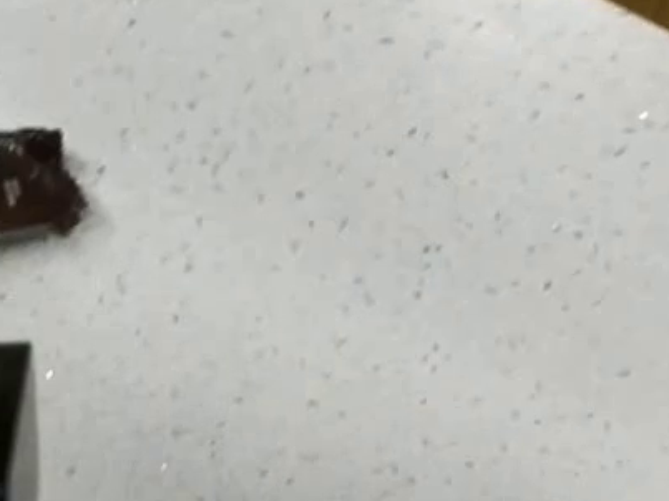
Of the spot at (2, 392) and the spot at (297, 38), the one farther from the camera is the spot at (297, 38).
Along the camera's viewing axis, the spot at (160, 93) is 0.37 m out.
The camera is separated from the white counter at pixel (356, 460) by 0.39 m.
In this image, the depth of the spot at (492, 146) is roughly 0.39 m.
